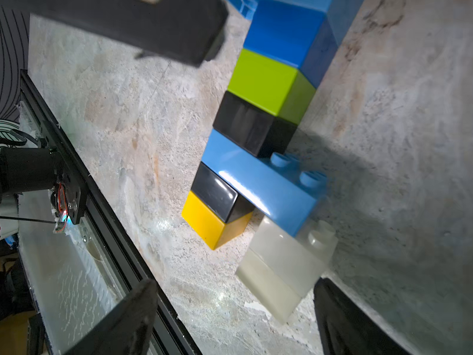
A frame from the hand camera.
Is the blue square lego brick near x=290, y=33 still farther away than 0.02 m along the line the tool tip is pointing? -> yes
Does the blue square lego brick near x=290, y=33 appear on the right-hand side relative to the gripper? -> yes
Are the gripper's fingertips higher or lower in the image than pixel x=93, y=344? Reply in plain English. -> In the image, the gripper's fingertips appear higher than pixel x=93, y=344.
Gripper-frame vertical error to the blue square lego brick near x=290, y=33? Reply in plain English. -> 0.099 m up relative to the gripper axis.
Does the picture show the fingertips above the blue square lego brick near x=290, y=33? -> No.
